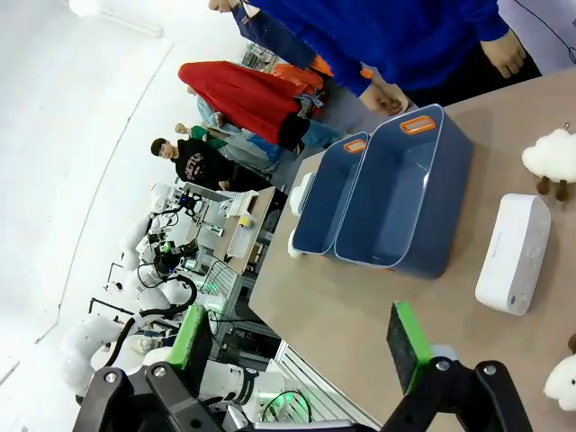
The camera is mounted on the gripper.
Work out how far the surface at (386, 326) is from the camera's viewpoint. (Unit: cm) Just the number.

51.8

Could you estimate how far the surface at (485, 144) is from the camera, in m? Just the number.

0.458

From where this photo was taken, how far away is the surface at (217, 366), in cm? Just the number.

91.4

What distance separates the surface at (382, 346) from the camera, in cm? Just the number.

50.2

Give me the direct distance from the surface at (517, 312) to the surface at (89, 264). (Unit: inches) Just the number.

206.2

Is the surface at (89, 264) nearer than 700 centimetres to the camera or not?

Yes

